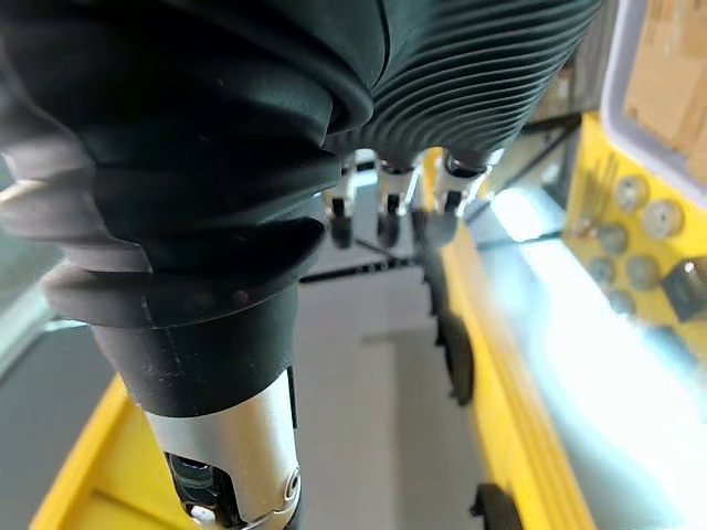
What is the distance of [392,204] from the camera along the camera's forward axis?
0.164m

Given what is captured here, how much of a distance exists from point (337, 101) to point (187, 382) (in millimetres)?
64

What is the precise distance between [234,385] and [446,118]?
0.085 m

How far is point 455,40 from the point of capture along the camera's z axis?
65mm

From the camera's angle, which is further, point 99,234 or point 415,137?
point 415,137

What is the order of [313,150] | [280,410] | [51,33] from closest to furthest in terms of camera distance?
[51,33]
[313,150]
[280,410]

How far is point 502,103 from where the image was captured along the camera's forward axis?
0.083m

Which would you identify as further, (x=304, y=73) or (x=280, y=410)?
(x=280, y=410)

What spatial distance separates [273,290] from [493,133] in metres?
0.080

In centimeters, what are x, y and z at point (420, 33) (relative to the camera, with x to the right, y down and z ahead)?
(1.4, -4.5, 6.1)

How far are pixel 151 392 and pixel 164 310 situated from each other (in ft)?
0.086

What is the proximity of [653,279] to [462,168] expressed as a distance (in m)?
0.943

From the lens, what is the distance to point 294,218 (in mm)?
68

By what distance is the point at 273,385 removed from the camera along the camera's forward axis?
81 millimetres

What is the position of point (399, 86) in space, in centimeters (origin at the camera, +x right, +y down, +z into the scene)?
(1.2, -4.3, 7.5)

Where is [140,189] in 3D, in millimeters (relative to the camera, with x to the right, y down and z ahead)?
(-29, -13, 47)

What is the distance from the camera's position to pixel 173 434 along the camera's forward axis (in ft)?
0.253

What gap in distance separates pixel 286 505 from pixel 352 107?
0.110 metres

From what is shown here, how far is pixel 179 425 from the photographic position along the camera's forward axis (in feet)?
0.249

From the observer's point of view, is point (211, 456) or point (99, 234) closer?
point (99, 234)

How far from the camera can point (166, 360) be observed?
0.214 feet

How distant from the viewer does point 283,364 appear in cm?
8.1

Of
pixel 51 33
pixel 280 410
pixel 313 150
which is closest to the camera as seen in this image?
pixel 51 33
